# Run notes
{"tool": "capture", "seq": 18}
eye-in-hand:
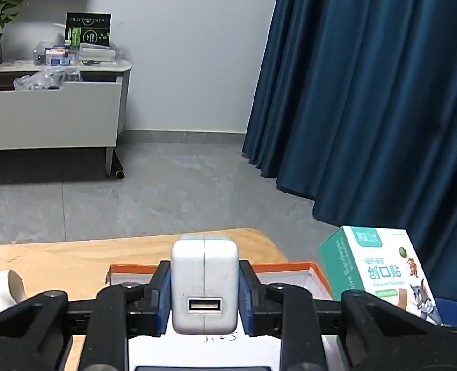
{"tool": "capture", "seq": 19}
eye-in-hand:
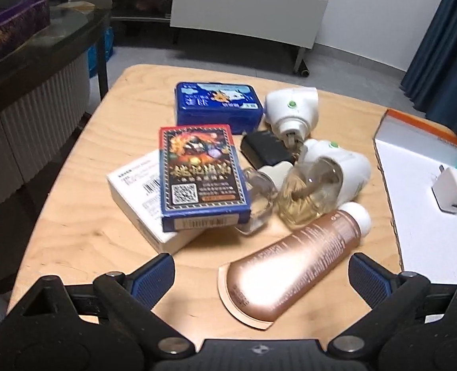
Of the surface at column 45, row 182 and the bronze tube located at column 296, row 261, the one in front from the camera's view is the bronze tube located at column 296, row 261.
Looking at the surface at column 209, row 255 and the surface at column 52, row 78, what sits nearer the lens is the surface at column 209, row 255.
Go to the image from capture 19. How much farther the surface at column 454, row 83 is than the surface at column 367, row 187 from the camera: 79.4 cm.
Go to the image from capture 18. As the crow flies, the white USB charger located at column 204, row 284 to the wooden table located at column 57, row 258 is 31.9 cm.
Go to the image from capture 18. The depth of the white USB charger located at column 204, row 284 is 12.9 cm.
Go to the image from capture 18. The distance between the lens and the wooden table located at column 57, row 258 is 37.5 cm.
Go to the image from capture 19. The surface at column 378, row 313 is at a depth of 6.8 cm.
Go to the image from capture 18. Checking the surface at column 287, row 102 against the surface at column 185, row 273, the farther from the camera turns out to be the surface at column 287, row 102.
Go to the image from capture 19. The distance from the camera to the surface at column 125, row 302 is 8.0 cm.
